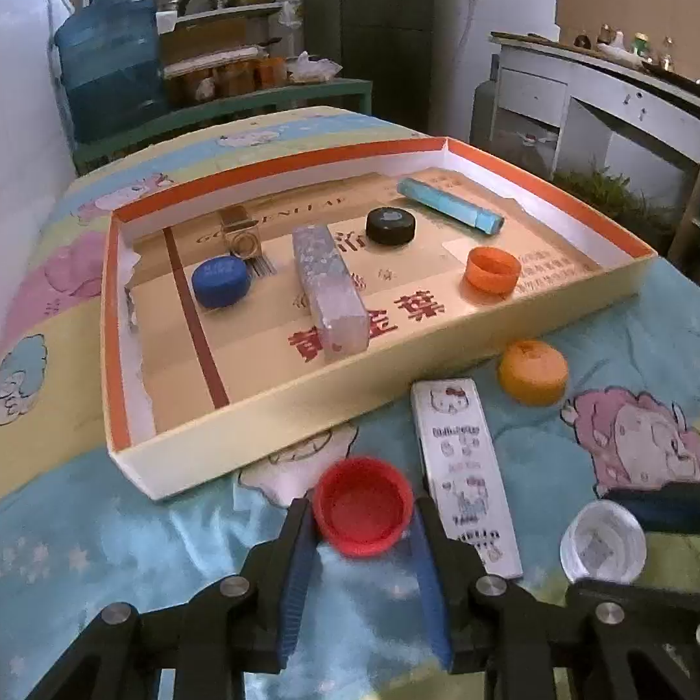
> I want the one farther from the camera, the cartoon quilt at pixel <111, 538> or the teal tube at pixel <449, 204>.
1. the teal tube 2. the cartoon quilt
1.
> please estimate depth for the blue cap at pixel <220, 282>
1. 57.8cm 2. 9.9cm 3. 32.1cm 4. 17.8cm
4.
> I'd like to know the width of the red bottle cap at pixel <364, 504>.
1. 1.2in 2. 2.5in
1.
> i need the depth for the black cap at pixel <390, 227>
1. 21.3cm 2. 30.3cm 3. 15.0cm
1.
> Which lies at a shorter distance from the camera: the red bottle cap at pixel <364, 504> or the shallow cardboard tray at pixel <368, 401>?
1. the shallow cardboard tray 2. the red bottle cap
2.
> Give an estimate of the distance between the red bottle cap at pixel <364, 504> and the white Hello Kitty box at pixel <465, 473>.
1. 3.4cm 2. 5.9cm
1.
